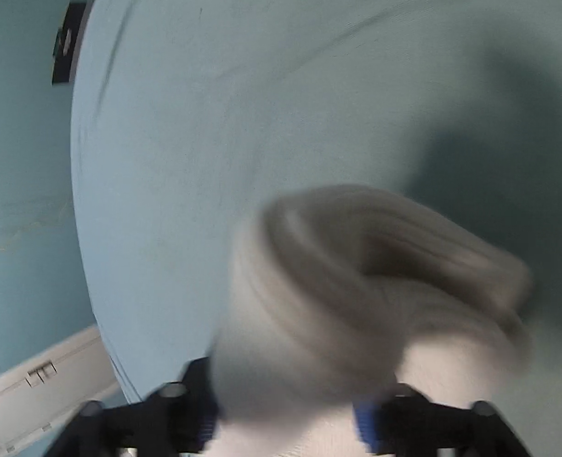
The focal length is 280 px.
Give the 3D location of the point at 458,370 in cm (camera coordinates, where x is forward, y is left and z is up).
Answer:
(11.2, -9.3, -7.1)

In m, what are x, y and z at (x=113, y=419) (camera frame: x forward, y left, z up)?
(0.059, 0.051, -0.054)

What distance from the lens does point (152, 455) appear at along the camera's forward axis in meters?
0.045

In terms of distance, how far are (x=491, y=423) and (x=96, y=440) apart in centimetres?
11.4

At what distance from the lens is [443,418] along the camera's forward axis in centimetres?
5.8

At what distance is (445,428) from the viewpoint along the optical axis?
55 millimetres

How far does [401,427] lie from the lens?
0.059 metres

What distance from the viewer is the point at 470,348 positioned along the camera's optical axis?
0.107 m

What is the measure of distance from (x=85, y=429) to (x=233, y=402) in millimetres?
52

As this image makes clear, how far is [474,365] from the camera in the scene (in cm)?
10.8

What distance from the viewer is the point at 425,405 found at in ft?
0.215

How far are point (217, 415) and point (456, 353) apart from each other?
113mm

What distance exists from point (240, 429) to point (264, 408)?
1.4cm

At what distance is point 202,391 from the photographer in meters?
0.081

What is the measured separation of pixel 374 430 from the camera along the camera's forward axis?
0.067 meters

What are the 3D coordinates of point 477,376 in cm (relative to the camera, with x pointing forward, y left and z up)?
(10.9, -10.6, -7.6)
